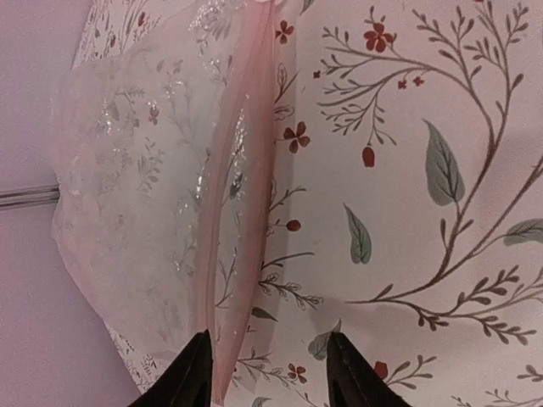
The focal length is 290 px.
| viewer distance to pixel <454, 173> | 4 inches. |
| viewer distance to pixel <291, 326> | 6 inches. |
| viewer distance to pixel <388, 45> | 4 inches. |
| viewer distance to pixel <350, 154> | 5 inches. |
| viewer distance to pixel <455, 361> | 4 inches. |
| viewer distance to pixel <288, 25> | 5 inches. |
